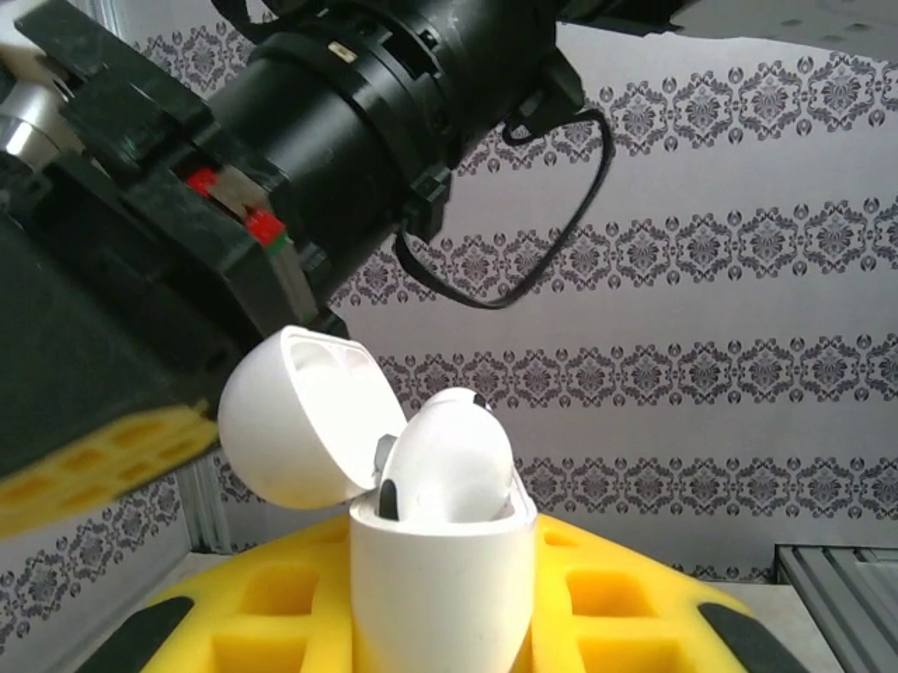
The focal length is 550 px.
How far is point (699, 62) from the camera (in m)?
0.530
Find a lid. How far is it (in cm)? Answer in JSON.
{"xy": [310, 405], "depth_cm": 6.4}
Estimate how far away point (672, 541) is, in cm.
63.8
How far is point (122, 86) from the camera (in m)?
0.095
